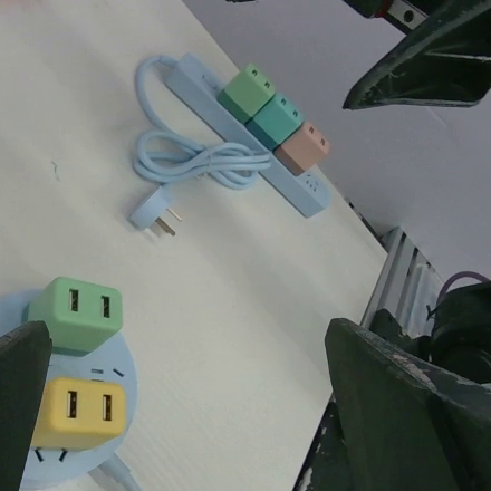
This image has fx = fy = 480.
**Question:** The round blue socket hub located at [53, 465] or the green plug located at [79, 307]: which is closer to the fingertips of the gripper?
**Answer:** green plug

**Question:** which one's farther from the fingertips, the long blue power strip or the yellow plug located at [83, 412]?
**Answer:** long blue power strip

